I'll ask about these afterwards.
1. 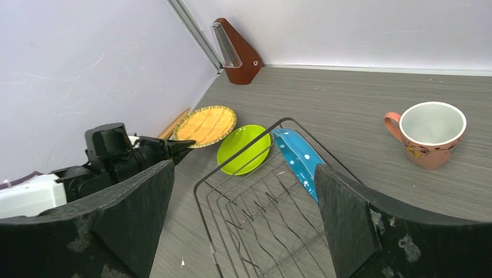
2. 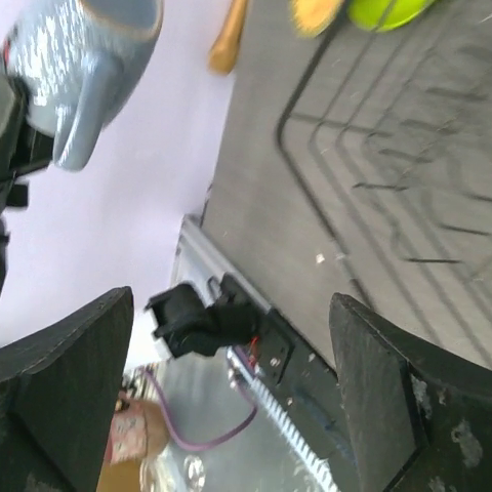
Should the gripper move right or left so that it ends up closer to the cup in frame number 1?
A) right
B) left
A
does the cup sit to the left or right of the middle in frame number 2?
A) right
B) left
B
